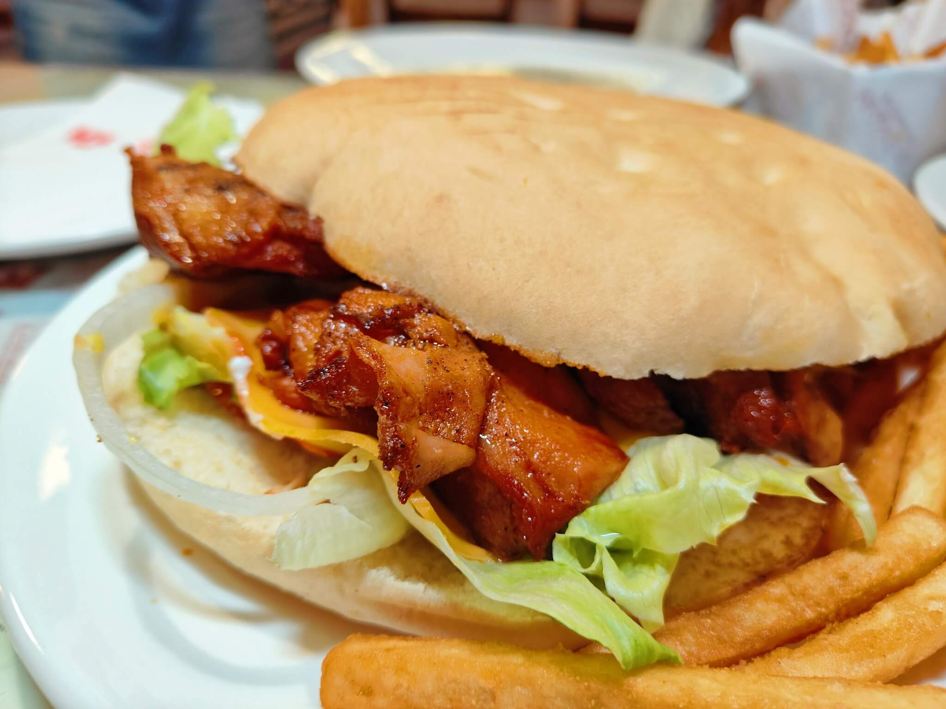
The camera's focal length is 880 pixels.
Question: Estimate the camera's range to the white plate at (522,57). Round it. Tell me briefly.
Answer: Depth: 46 cm.

Question: For this image, is the camera closer to the shredded lettuce at (680,513) or not, when compared with the golden french fry at (877,471)?
Answer: yep

Question: What's the distance to the sliced onion ring at (123,441) from the camera position? Round it. Tell me briefly.
Answer: I'd estimate 17 cm.

Question: Please report the distance between the lens and the spot at pixel (617,62). Round it. Tell me briefly.
Answer: Approximately 46 cm.

Question: Let me know the depth of the spot at pixel (377,125). Round it. Tell me briefly.
Answer: The spot at pixel (377,125) sits about 19 cm away.

Question: Tell me the distance from the camera to the toasted bun at (248,541). Round it. Tell me briefly.
Answer: The depth is 17 cm.

Question: Report the depth value at the spot at pixel (395,405). Round it. Tell me briefly.
Answer: The depth is 16 cm.

Question: Distance between the golden french fry at (877,471) and the white plate at (522,57) please
Round it. Tell me briefly.
Answer: 33 cm

